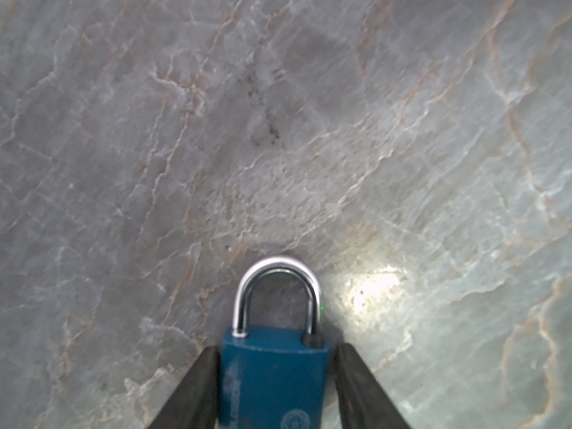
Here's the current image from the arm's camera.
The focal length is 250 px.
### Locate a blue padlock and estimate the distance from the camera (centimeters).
(272, 389), 8.2 cm

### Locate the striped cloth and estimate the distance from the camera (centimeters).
not in the image

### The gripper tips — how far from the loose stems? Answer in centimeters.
not in the image

